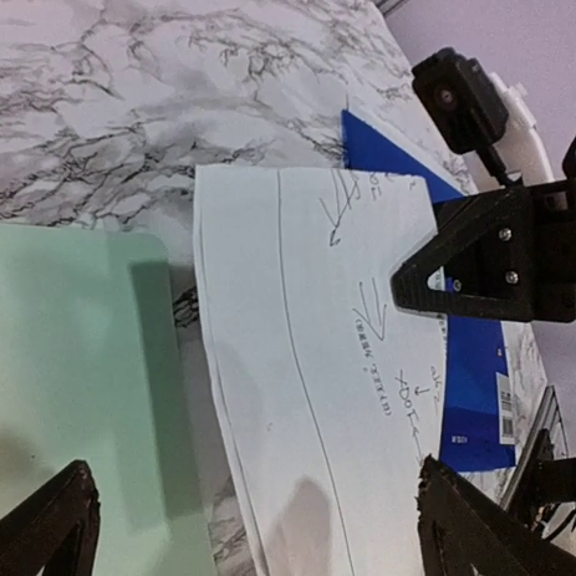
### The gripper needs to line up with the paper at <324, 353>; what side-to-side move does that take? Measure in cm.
Right 2.3 centimetres

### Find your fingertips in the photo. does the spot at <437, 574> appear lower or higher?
Lower

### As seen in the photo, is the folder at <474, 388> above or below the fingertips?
Above

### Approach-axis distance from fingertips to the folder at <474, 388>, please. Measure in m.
About 0.191 metres

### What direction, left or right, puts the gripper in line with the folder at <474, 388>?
Right

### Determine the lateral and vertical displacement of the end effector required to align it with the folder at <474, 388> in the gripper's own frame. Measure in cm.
Right 18.8 centimetres / down 14.2 centimetres

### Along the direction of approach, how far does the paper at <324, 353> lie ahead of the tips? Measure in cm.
About 5.9 centimetres

